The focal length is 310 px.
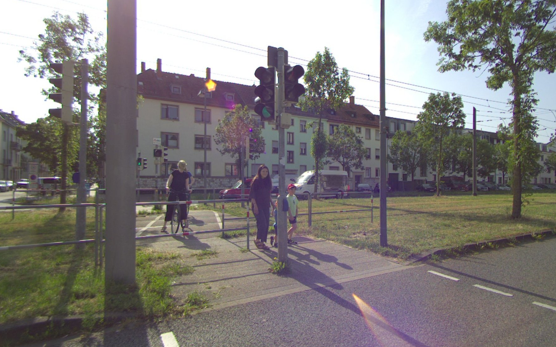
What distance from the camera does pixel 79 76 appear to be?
582 centimetres

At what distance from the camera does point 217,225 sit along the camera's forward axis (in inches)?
342

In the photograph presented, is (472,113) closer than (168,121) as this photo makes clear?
Yes

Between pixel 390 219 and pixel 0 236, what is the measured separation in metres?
10.5

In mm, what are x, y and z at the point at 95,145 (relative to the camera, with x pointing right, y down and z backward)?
(-14007, -2085, -23871)

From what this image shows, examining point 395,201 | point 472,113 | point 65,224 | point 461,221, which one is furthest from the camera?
point 472,113

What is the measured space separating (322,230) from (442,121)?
22008 millimetres

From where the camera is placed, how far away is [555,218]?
10.2 m

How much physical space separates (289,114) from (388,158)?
44517 mm

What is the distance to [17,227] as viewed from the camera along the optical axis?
807 centimetres

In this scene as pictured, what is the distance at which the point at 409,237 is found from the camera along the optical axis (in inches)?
269

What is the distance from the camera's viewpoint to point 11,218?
9948 millimetres

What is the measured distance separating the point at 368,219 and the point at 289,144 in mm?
34002

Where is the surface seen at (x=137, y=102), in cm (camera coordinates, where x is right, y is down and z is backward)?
(-1517, -735, -3366)

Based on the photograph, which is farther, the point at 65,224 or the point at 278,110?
the point at 65,224

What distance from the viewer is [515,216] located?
397 inches

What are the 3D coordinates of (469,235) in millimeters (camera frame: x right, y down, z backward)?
(4230, 1319, -6809)

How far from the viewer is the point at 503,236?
7246 mm

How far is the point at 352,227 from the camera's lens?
27.4 ft

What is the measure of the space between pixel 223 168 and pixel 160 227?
30.8 metres

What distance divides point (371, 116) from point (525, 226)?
47429 millimetres

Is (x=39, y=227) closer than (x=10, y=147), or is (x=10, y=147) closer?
(x=39, y=227)

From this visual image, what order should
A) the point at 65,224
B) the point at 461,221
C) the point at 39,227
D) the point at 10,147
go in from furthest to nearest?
the point at 10,147 > the point at 461,221 > the point at 65,224 > the point at 39,227
